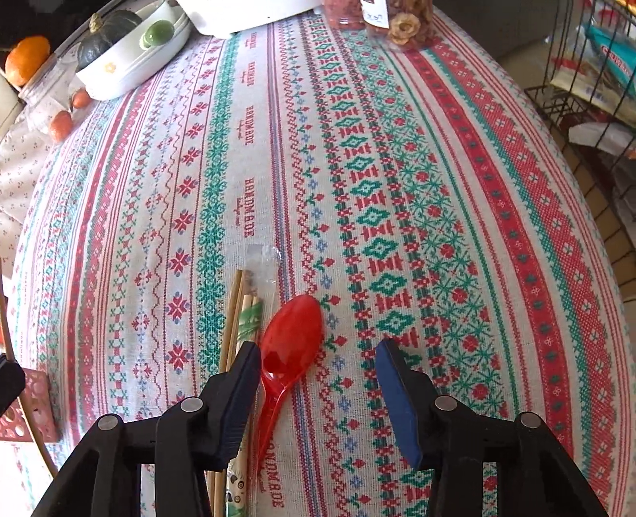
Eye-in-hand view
| direct distance the red plastic spoon at pixel column 292, row 342–the surface at column 532, row 200 | 6 inches |
| the surface at column 180, row 43 to the surface at column 428, row 409 straight line | 17 inches |
| Euclidean the surface at column 551, row 211–the surface at column 357, row 170 | 4 inches |
